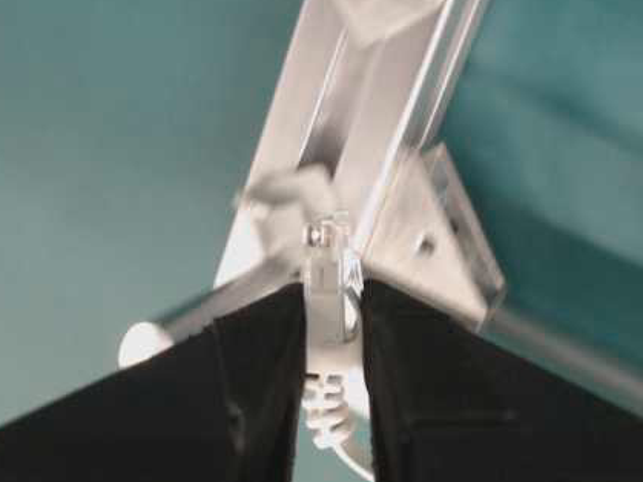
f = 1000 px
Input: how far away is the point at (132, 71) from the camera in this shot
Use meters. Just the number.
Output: 0.269
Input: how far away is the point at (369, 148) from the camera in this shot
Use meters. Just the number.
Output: 0.205
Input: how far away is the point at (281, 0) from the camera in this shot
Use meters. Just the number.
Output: 0.245
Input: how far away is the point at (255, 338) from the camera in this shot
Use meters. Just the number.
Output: 0.117
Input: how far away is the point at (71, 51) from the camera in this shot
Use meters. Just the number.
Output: 0.276
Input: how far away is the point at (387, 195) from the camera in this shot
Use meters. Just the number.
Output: 0.210
